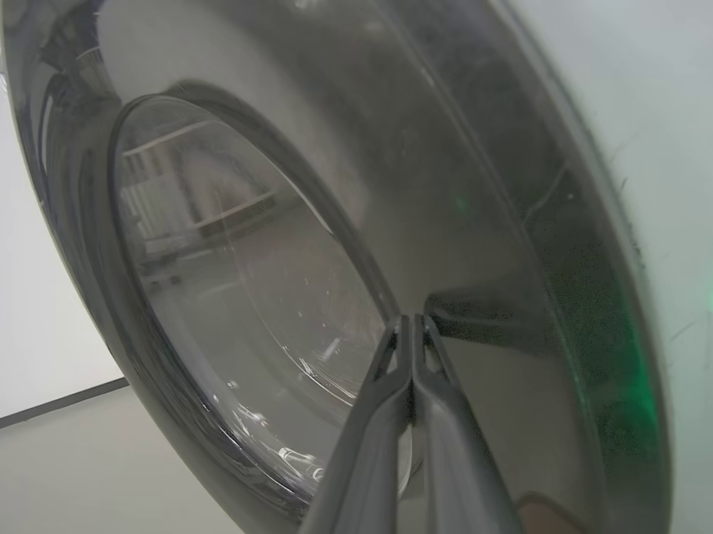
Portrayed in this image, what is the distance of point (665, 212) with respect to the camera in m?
0.082

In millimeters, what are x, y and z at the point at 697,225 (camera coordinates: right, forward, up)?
(84, 78, 10)

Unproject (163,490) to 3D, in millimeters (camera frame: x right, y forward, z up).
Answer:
(-439, 874, -515)

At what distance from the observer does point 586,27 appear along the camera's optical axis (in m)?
0.080

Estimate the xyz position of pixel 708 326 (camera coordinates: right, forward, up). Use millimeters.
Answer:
(93, 84, -16)

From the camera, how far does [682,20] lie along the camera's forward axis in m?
0.067

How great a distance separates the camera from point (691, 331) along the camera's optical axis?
0.286 ft

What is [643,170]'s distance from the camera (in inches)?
3.24

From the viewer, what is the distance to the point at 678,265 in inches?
3.32

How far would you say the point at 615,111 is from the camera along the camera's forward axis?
0.082 meters

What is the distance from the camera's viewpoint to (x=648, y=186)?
0.083 metres

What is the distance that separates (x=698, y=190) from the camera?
2.99 inches
